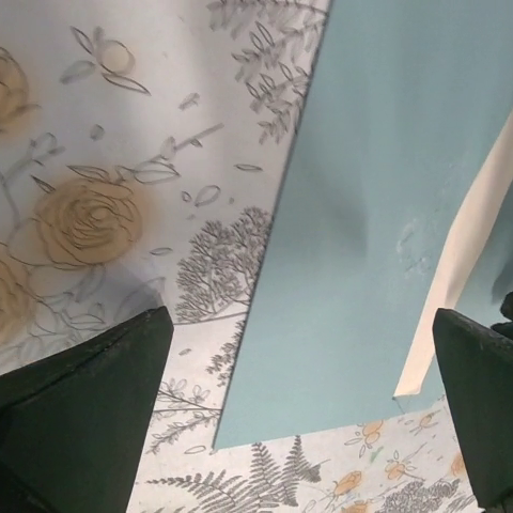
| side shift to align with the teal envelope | 0.04 m to the right |
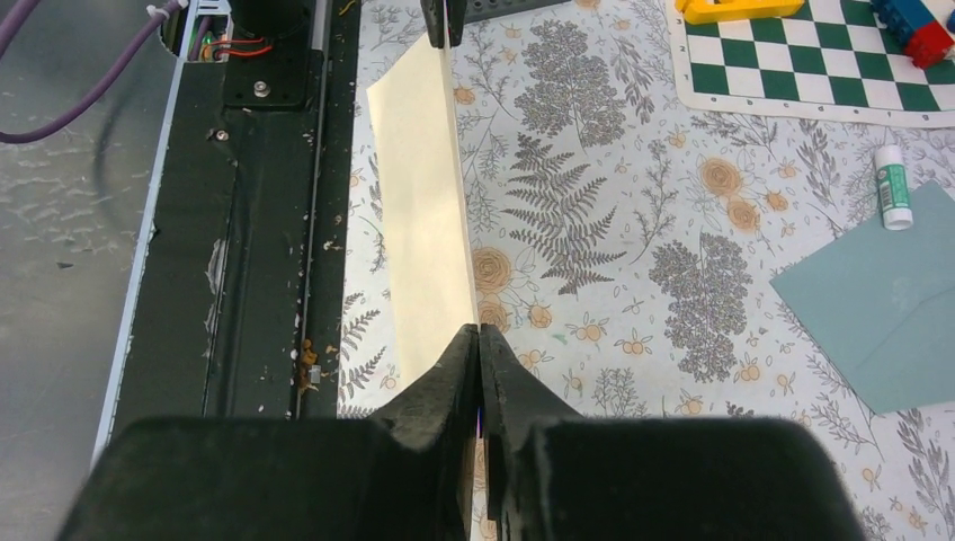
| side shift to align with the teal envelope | 0.33 m to the right |
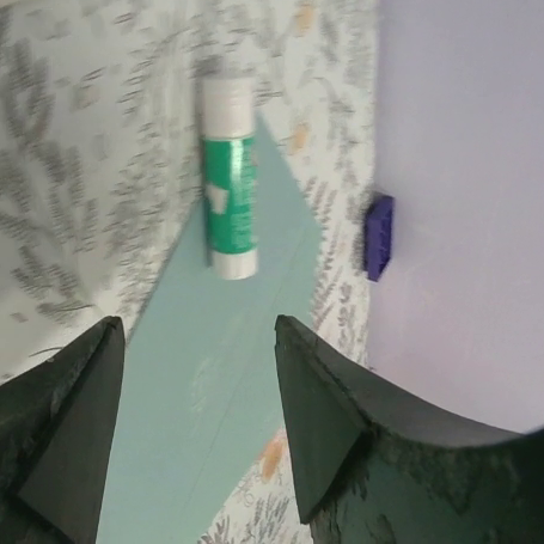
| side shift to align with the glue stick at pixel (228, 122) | 0.01 m to the right |
